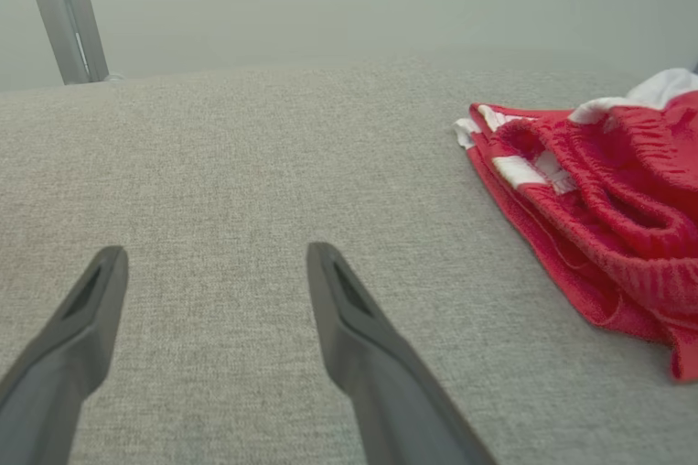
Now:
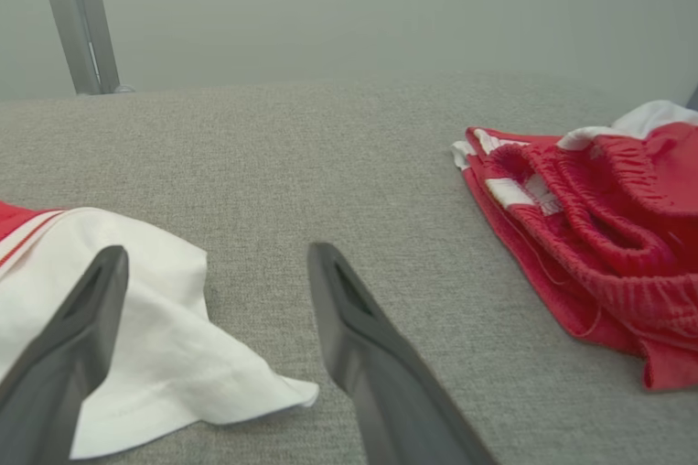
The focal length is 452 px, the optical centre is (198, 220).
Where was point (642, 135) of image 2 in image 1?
[660, 106]
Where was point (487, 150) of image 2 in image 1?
[492, 127]
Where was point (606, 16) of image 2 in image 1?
out of view
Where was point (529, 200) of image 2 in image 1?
[540, 178]
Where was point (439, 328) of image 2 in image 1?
[448, 319]
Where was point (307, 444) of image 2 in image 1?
[308, 452]
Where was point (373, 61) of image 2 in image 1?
[368, 42]
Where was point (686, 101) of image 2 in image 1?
[688, 74]
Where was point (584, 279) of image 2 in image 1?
[605, 263]
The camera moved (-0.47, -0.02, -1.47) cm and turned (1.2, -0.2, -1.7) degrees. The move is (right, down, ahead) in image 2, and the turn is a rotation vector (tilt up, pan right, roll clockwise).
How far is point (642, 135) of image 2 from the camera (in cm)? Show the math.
Same point in image 1: (660, 106)
Lens distortion: too large to triangulate
Depth ≈ 20.0 cm
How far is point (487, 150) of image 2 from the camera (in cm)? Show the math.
Same point in image 1: (492, 127)
Lens distortion: small
With the camera's turn undone = (492, 127) rotated by (-1.2, 0.2, 1.7) degrees = (496, 145)
Parallax in x = 496 - 487 = 9 px, too small to triangulate
Depth ≈ 23.9 cm
